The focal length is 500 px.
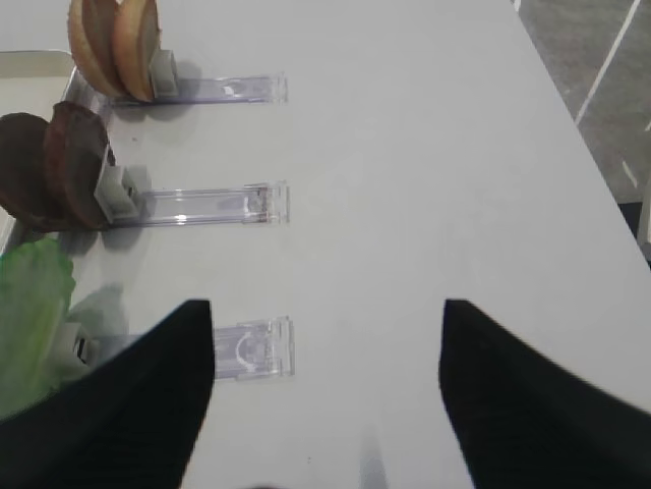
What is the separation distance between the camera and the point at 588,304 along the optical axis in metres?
0.36

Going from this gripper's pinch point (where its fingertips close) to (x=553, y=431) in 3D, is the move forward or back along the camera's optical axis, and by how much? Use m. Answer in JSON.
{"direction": "back", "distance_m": 0.055}

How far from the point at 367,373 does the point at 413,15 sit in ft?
1.41

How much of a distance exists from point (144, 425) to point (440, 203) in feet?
1.18

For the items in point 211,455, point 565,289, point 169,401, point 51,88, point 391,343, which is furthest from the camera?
point 51,88

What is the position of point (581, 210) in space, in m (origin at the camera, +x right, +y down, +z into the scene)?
(0.207, -0.015, 0.410)

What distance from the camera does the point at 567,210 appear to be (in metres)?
0.41

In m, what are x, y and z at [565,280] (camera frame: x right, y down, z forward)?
(0.175, 0.038, 0.371)

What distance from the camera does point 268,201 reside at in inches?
16.27

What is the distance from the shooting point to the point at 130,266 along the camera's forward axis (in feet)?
1.23

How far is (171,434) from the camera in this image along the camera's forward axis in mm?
93

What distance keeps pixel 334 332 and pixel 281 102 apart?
0.25 m

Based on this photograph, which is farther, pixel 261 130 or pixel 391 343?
pixel 261 130

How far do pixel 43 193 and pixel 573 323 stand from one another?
38.3cm

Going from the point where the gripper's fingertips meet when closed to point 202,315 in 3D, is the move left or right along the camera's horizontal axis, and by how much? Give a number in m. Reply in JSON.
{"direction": "left", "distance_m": 0.027}

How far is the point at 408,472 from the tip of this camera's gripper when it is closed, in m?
0.21

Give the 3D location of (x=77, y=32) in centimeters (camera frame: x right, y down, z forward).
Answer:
(-20.5, -16.1, 41.1)

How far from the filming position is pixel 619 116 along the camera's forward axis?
1375 mm

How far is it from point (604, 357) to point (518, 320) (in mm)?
58

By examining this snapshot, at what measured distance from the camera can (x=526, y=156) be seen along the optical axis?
1.463 ft

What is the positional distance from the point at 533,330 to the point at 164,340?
1.018 ft

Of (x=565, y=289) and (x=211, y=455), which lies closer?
(x=211, y=455)

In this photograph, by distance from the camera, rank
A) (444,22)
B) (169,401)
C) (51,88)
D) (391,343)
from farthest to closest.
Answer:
(444,22) → (51,88) → (391,343) → (169,401)

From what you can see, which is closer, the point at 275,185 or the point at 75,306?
the point at 75,306

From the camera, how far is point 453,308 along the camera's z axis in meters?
0.11

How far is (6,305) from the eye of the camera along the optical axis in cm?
25.3

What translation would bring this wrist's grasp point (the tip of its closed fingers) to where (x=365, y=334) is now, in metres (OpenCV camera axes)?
(0.026, 0.048, 0.221)
